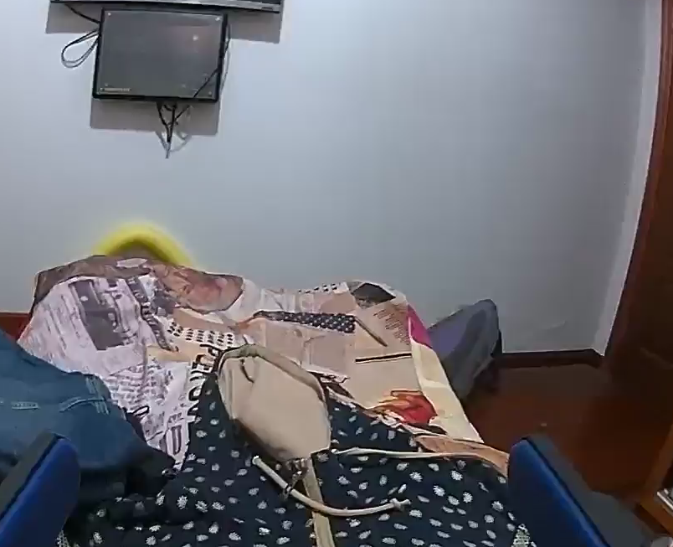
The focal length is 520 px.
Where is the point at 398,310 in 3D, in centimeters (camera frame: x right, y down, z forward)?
(13.2, 7.8, 109.3)

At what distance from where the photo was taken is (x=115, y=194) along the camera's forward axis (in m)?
1.55

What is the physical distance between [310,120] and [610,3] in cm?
152.7

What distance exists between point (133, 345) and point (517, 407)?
158.5cm

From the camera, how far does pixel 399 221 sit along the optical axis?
187.1cm

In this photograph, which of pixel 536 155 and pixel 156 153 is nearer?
pixel 156 153

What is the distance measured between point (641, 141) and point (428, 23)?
1217mm

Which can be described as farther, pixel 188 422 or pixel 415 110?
pixel 415 110

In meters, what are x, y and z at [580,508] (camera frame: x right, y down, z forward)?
(0.048, 0.044, 0.083)

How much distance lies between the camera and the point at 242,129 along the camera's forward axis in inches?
63.43

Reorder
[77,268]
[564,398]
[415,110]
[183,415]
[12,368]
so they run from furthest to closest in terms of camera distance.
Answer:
[564,398] → [415,110] → [77,268] → [183,415] → [12,368]

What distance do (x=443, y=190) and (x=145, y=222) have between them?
1.07 meters

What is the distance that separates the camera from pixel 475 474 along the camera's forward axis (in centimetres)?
50.5

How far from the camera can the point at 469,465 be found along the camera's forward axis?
0.52 metres

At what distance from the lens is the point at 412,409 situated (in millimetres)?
843

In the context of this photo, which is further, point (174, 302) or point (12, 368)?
point (174, 302)

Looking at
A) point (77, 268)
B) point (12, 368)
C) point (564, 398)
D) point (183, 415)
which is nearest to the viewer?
point (12, 368)

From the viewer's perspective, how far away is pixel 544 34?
1.81 m

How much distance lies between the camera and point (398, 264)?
1.92 meters

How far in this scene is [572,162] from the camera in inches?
79.59

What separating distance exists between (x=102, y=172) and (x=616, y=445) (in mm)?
2076

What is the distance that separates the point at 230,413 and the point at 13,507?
52.4 cm

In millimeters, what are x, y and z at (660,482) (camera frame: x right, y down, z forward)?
(972, 599, 1209)
